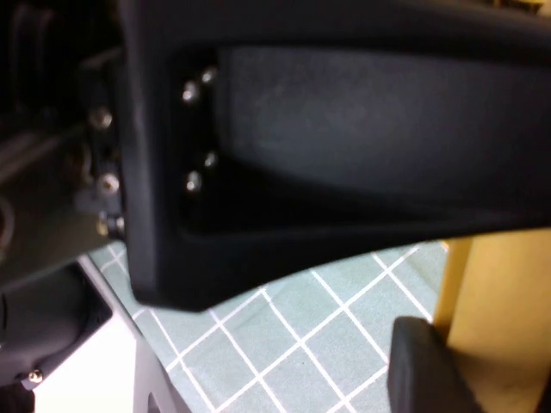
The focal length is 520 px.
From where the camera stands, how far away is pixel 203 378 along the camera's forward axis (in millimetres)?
383

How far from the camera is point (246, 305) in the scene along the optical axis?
0.379m

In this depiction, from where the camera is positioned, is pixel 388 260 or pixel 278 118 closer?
pixel 278 118

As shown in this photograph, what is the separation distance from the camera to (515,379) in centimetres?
9.2

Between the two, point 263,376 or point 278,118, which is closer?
point 278,118

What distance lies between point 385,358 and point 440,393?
275 millimetres

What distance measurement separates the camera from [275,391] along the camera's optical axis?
36.6 centimetres

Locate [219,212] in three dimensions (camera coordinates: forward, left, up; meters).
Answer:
(0.061, 0.006, 0.001)

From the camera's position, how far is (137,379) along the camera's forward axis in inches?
15.41

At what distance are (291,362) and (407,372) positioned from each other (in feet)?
0.930

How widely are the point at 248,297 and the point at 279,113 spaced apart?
0.332 m

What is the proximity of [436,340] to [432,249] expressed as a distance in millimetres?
254

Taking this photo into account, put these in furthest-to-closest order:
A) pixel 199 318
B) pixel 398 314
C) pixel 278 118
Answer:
pixel 199 318 > pixel 398 314 > pixel 278 118

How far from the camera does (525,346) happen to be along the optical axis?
9.0 centimetres

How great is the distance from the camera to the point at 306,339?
36.3 cm

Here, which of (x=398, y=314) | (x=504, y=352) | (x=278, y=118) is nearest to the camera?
(x=278, y=118)

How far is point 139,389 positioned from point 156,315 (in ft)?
0.180

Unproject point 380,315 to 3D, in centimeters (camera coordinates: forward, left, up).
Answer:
(35.0, -7.2, -6.5)

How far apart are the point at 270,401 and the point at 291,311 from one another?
64 mm

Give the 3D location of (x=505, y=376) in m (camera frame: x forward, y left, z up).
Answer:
(0.092, -0.041, -0.028)

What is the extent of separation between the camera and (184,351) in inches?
15.36

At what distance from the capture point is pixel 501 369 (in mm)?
92

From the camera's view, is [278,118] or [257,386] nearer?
[278,118]
